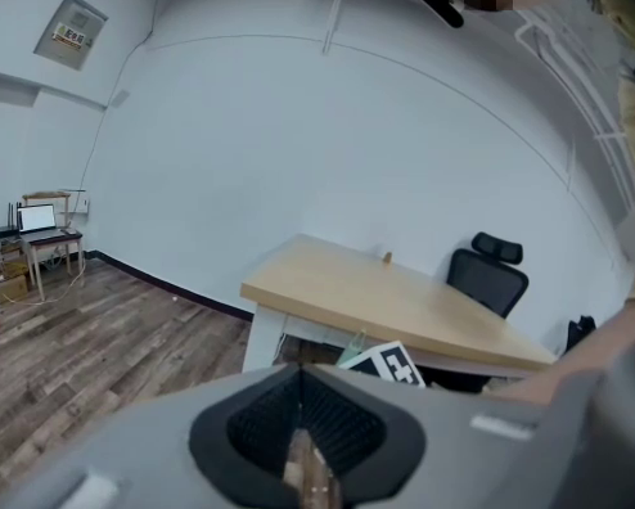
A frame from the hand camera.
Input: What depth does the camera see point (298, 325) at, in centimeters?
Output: 28.5 cm
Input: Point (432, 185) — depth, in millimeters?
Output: 1140 mm
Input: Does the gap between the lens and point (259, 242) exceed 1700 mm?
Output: no
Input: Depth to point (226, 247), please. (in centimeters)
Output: 117.9 cm
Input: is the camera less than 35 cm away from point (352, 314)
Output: yes
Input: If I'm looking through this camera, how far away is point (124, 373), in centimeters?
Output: 51.4 cm
